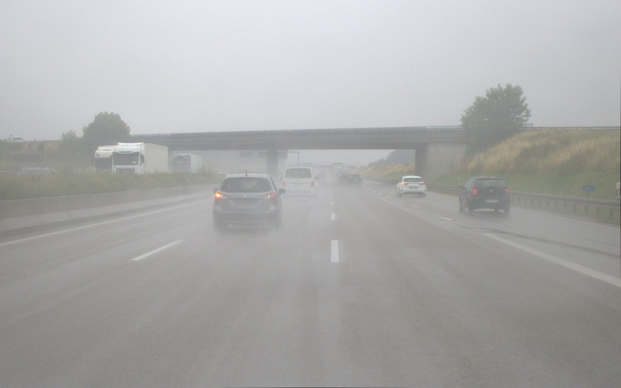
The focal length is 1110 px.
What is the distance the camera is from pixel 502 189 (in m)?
42.3

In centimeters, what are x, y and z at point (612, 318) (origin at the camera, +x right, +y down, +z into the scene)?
(315, 133, 1148)

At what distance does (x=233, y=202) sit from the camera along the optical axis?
2694 cm

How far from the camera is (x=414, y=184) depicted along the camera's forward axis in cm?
7345

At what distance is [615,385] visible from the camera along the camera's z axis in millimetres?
7983

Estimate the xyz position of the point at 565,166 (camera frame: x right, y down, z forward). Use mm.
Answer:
(17088, -1590, 73570)

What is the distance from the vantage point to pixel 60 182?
113 ft

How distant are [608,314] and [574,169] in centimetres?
5829

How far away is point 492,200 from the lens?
42.3 meters

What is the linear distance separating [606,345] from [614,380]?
67.0 inches

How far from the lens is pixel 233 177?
26994mm

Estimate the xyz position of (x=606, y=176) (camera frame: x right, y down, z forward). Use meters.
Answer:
(15.93, -0.74, 59.16)

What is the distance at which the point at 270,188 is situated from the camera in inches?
1062

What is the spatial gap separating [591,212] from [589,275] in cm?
3032

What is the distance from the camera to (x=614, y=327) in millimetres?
10975
